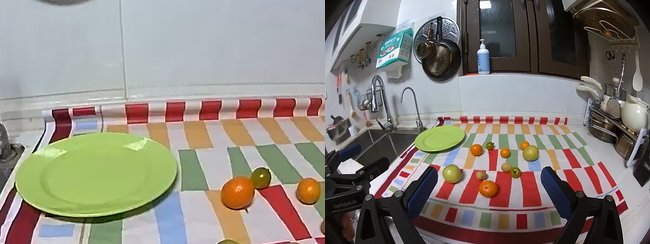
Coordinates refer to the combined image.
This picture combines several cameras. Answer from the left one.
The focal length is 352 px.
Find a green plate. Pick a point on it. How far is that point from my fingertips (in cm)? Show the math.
Where the fingertips would meet: pixel (156, 237), depth ≈ 13.1 cm
Green plate: pixel (97, 182), depth ≈ 47.0 cm
Forward = object depth - fingertip depth = 47.0 - 13.1 = 33.9 cm
Right of the fingertips ≈ -8.0 cm
Down from the fingertips ≈ 1.4 cm
Total distance = sqrt(forward^2 + right^2 + down^2) = sqrt(33.9^2 + (-8.0)^2 + 1.4^2) = 34.9 cm
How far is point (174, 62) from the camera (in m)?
0.63
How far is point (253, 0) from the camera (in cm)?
58.0
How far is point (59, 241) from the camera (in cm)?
36.9
